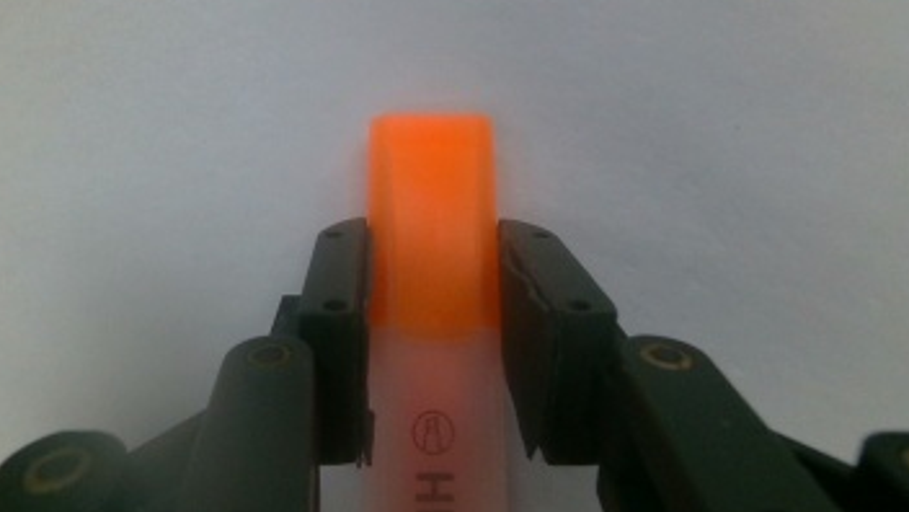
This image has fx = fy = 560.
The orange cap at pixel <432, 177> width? 1.9cm
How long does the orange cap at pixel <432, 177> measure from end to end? 3.4cm
